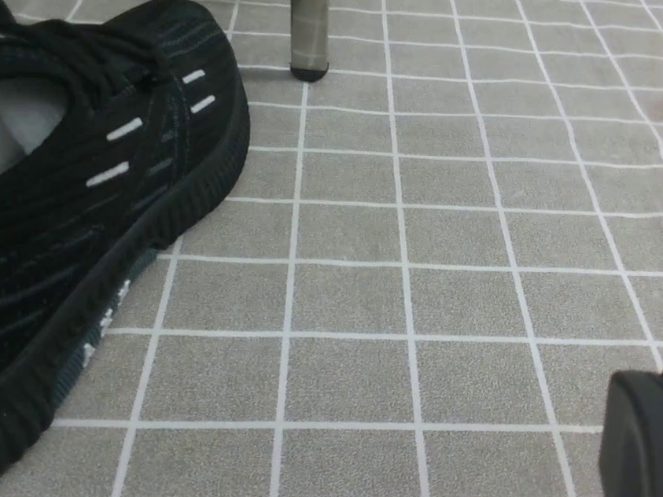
Between point (x=384, y=171) and point (x=386, y=419), the nearer to the camera turns out to be point (x=386, y=419).
Point (x=74, y=368) is at a depth of 0.241 metres.
The distance from the camera to point (x=48, y=186) is 0.223 metres.
By my estimate, point (x=542, y=108) is 0.386 metres from the camera.
The depth of point (x=113, y=338) is 0.262 metres.
